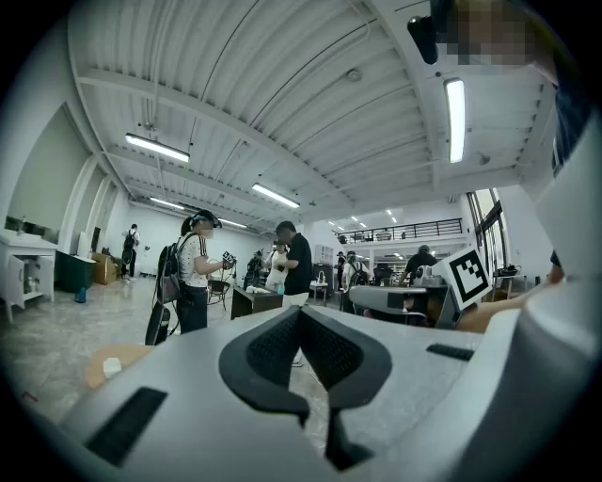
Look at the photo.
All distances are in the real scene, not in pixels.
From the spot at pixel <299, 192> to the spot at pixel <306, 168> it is 3.4 feet.
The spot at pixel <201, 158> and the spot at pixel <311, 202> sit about 7.9 feet from each other.
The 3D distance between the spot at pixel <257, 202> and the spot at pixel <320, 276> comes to 8.6 feet.
